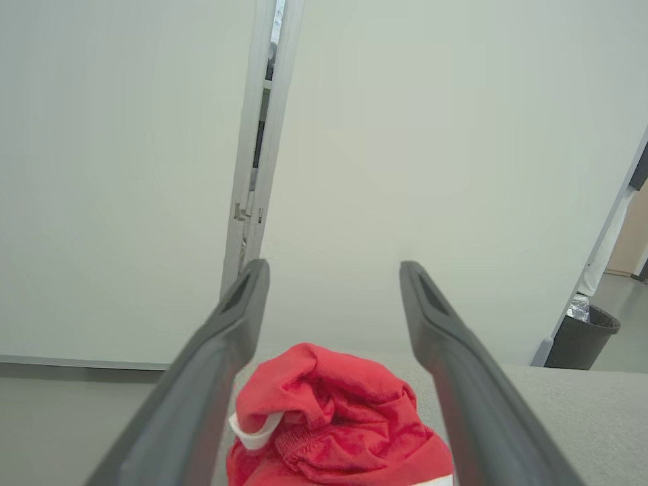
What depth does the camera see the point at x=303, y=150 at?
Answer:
approximately 702 millimeters
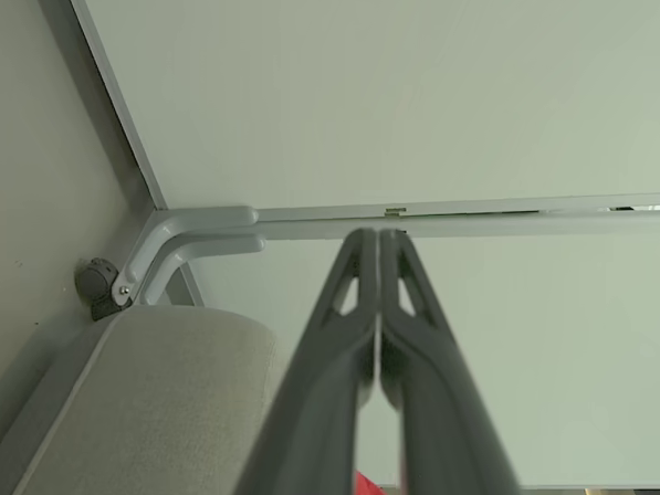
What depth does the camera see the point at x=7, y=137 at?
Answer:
approximately 697 millimeters
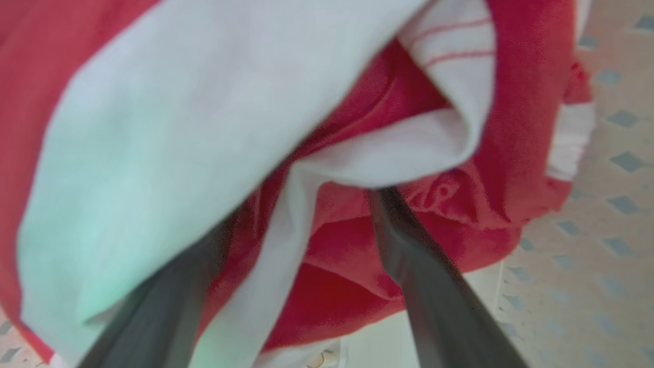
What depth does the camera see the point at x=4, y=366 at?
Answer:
approximately 121 millimeters
